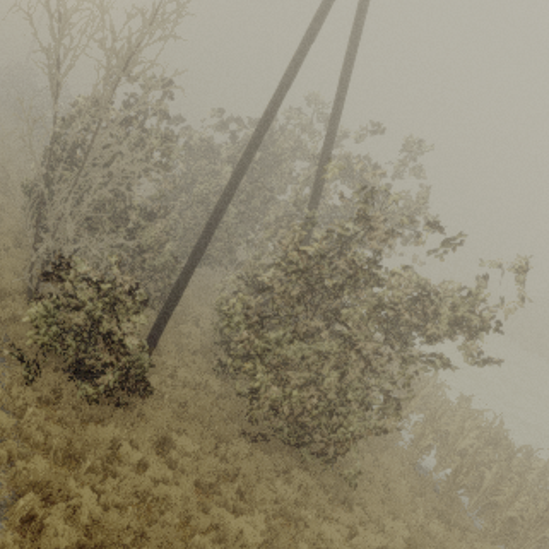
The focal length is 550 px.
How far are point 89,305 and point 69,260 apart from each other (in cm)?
118

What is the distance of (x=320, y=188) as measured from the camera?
42.1 feet

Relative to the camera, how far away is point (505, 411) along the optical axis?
83.5 feet

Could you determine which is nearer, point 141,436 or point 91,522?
point 91,522

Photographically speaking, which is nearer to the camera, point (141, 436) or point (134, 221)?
point (141, 436)

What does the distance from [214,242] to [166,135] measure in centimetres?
555

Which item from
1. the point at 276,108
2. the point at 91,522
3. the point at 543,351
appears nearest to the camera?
the point at 91,522

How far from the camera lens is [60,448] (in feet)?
27.6

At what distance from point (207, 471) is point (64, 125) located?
383 inches

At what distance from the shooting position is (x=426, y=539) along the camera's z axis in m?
10.5

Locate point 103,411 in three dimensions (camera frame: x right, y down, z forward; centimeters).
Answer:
(-319, 254, 963)

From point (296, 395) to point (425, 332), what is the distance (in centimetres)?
294

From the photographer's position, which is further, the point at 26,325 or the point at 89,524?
the point at 26,325

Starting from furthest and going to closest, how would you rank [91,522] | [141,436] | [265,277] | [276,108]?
[276,108] > [265,277] > [141,436] > [91,522]

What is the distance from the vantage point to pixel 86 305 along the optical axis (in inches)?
366

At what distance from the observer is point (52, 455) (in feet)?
26.1

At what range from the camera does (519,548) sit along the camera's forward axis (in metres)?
11.6

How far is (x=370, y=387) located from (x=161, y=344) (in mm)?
5340

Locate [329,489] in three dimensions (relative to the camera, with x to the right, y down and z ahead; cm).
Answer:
(108, 446, 1118)

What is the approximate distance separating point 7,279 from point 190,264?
4.52m

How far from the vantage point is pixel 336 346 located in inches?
400
